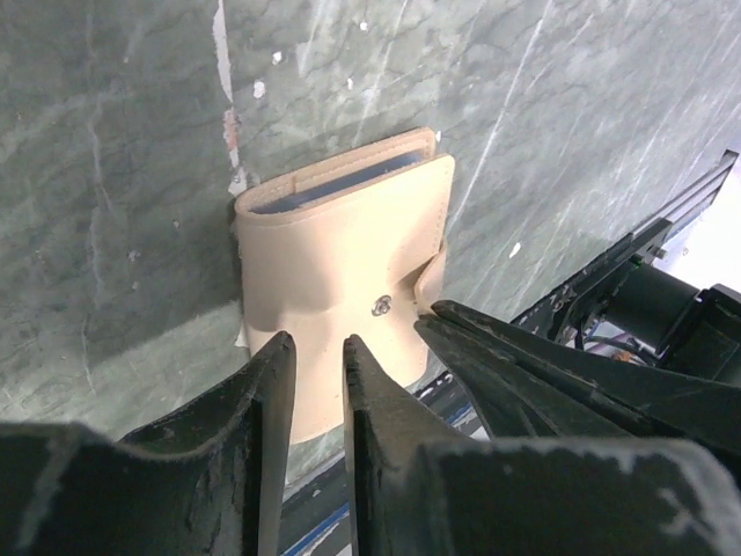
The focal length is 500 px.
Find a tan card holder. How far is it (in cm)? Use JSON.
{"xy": [340, 222], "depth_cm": 14.4}
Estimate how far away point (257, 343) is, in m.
0.166
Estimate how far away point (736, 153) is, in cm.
58.9
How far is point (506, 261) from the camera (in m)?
0.287
